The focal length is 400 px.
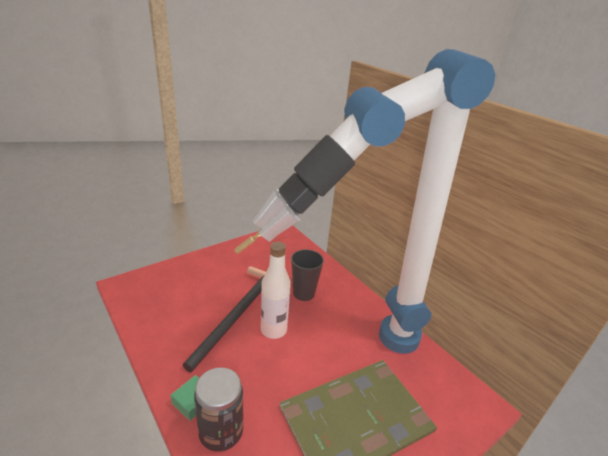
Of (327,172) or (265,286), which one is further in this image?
(265,286)

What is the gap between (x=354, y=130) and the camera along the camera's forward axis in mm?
608

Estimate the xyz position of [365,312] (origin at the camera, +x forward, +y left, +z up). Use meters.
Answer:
(0.985, -0.150, -0.207)

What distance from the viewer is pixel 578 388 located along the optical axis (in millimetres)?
1646

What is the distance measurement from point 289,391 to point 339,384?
0.326 ft

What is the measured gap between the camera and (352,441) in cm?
69.8

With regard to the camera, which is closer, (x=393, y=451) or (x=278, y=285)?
(x=393, y=451)

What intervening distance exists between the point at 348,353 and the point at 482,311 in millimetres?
397

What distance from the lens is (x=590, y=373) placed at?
1.717 meters

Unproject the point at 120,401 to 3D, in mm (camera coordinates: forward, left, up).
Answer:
(1447, 660, -624)

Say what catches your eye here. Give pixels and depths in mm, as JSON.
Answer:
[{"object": "jar", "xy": [219, 409], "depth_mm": 615}, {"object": "cup", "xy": [305, 276], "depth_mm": 947}, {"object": "hammer", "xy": [226, 321], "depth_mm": 891}, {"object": "bottle", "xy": [275, 294], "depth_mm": 824}]

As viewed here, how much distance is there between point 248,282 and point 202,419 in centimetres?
44.3

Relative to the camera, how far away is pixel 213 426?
63.4 centimetres

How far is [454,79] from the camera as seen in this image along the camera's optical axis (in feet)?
1.847

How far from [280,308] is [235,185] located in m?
2.169

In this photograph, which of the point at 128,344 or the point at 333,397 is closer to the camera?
the point at 333,397

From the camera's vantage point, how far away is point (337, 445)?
0.689 m

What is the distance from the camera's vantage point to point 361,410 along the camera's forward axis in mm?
748
